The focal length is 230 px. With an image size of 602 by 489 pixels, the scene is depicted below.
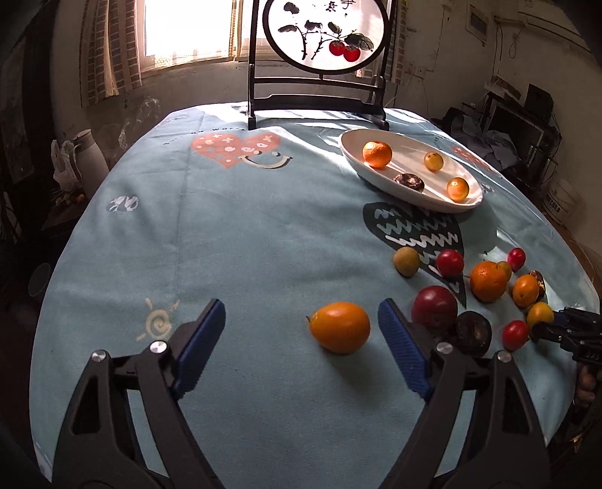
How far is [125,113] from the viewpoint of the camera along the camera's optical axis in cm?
78.1

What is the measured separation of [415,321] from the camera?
152 millimetres

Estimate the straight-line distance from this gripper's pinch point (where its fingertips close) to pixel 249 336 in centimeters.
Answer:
5.3

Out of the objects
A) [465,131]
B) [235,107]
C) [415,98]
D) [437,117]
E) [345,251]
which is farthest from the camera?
[437,117]

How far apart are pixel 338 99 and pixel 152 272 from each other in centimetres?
57.3

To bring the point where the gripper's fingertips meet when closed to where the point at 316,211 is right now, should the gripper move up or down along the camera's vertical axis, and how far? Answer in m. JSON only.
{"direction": "up", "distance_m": 0.065}

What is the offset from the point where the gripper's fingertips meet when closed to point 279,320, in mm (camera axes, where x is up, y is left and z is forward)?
(-25, 15, 31)

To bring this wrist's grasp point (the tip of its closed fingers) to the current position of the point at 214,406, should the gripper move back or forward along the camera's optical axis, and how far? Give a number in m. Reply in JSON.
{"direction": "back", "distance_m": 0.022}

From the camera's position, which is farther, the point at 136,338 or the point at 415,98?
the point at 415,98

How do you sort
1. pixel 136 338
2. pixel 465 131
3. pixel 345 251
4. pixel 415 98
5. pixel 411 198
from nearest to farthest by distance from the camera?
pixel 136 338 < pixel 345 251 < pixel 411 198 < pixel 465 131 < pixel 415 98

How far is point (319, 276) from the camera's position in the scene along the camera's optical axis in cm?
19.3

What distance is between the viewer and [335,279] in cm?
19.2

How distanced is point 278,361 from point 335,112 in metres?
0.672

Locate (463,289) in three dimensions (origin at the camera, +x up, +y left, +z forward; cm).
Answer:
(-5.1, -16.6, 19.0)

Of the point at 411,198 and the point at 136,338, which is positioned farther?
the point at 411,198

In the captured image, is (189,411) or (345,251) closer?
(189,411)

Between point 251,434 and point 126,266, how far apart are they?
0.178 m

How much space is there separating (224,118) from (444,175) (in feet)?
1.679

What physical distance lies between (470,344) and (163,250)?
0.908 ft

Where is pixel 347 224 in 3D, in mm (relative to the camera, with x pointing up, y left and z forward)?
(16, -50, 245)

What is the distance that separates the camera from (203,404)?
108 millimetres

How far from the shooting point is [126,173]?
0.266m

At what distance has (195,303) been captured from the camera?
0.162 meters

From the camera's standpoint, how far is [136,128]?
75.9 cm

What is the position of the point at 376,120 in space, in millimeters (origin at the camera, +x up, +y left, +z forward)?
(327, -209, 557)

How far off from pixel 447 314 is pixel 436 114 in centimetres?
159.3

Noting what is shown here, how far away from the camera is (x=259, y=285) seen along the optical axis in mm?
181
